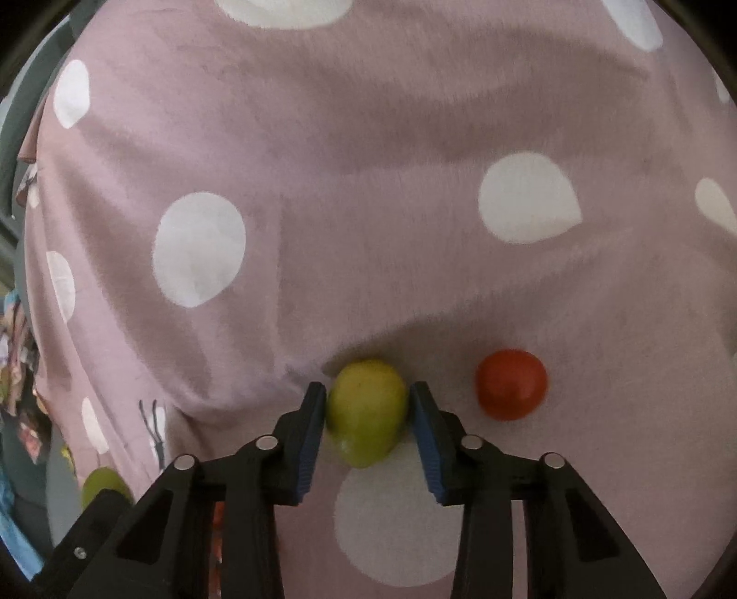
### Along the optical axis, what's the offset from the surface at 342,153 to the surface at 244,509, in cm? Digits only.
-8.0

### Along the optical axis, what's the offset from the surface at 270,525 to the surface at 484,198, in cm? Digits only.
8.9

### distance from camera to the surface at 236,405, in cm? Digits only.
13.7

